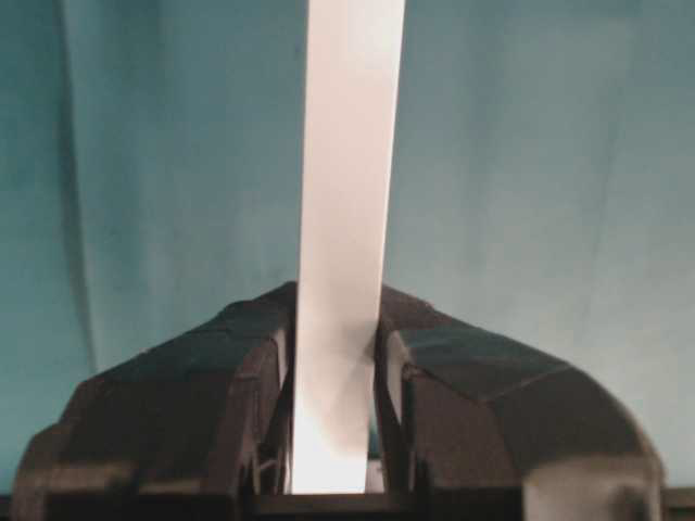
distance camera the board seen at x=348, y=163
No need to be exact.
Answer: 0.12 meters.
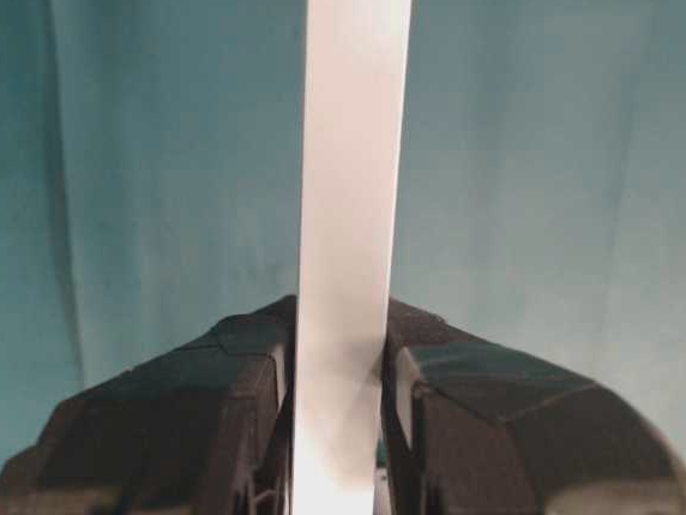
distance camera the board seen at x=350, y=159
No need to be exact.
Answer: 0.12 meters.
